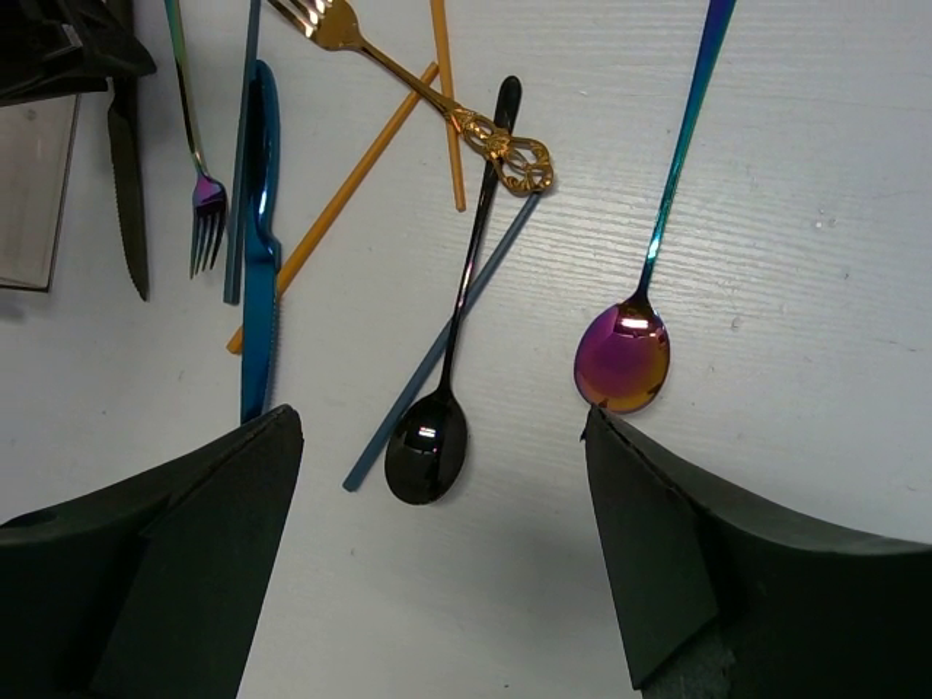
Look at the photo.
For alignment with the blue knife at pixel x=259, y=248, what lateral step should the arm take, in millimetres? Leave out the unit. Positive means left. 108
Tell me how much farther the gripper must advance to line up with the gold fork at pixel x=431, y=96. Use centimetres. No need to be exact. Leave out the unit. 20
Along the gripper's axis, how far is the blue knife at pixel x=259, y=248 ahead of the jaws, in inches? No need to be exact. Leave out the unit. 6
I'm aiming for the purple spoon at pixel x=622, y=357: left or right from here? right
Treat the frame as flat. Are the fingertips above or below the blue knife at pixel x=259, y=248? below
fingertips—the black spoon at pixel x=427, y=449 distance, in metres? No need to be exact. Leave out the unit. 0.12
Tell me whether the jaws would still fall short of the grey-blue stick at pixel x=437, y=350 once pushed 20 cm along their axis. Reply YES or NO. NO
